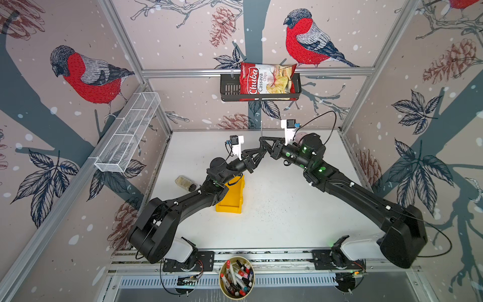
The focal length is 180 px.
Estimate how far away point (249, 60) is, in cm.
93.6
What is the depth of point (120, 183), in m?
0.817
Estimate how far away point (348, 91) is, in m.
1.058
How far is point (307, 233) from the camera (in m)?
0.835
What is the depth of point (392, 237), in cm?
41.8
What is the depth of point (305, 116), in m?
1.211
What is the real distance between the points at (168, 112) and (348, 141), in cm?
119.0
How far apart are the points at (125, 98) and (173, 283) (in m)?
0.822
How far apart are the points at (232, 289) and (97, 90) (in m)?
0.890
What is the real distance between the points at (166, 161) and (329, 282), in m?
0.987
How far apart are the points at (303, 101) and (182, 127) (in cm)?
81.6
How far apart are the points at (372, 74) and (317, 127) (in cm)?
44.3
